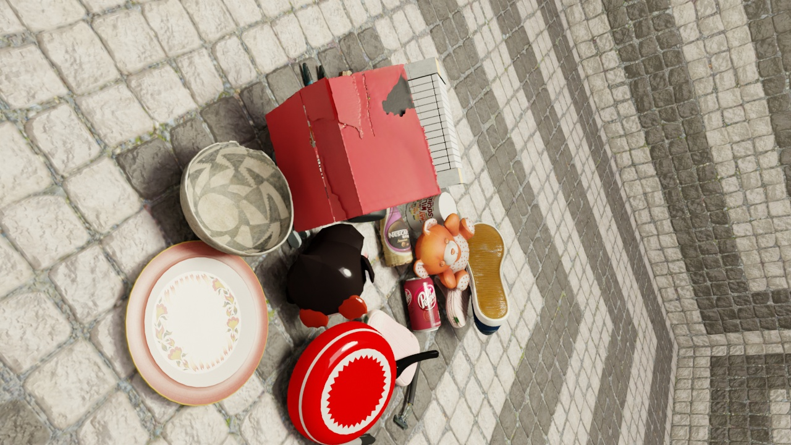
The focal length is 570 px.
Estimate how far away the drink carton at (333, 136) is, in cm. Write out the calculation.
Edge pixels: (312, 134), (363, 133)
True size parallel to the image plane: about 9.7 cm
Size in the image = sqrt((363 - 312)^2 + (134 - 133)^2) = 51 px
Depth = focal length * true size / size in the image = 570 * 9.7 / 51 = 108.4 cm
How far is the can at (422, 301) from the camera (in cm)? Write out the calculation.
Edge pixels: (417, 277), (427, 331)
True size parallel to the image plane: about 11.8 cm
Size in the image = sqrt((427 - 417)^2 + (331 - 277)^2) = 55 px
Depth = focal length * true size / size in the image = 570 * 11.8 / 55 = 122.3 cm
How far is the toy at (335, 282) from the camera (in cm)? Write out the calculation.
Edge pixels: (326, 227), (326, 326)
True size parallel to the image plane: about 16.9 cm
Size in the image = 326 - 227 = 99 px
Depth = focal length * true size / size in the image = 570 * 16.9 / 99 = 97.3 cm
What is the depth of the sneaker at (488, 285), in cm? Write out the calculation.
Edge pixels: (482, 223), (490, 334)
True size parallel to the image plane: about 26.6 cm
Size in the image = sqrt((490 - 482)^2 + (334 - 223)^2) = 111 px
Depth = focal length * true size / size in the image = 570 * 26.6 / 111 = 136.6 cm
